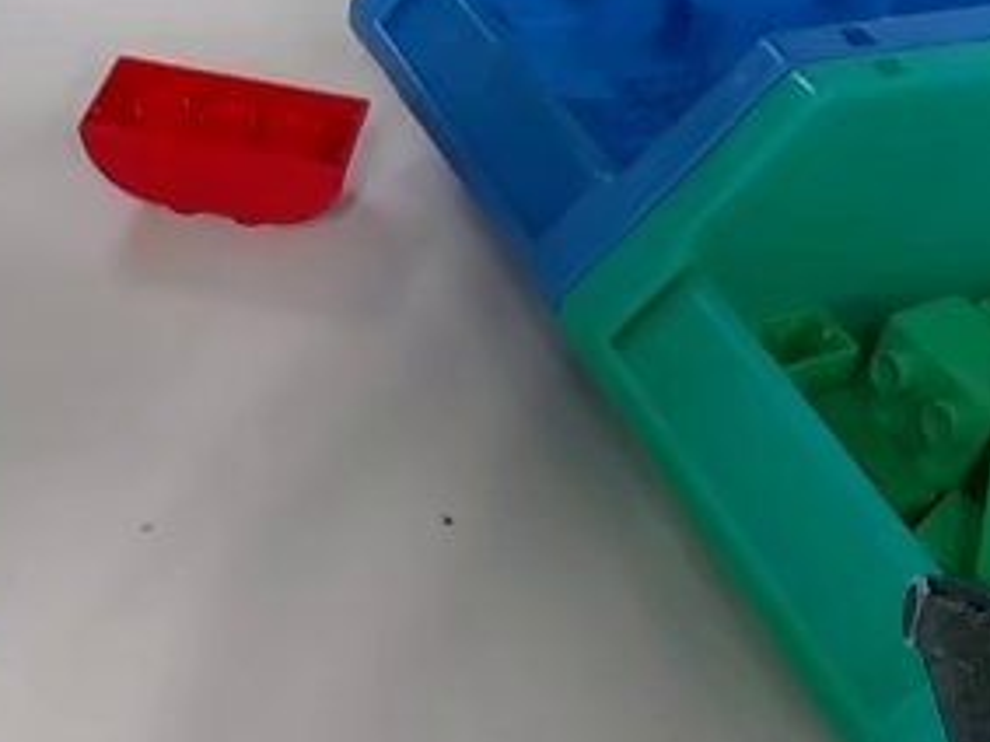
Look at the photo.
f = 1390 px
What's the camera depth reading for the red block located at x=253, y=152 (inches)?
Looks like 12.4 inches.
How long would the red block located at x=253, y=152 be if I held it up to a ruler (inches)?
Maybe 2.4 inches.
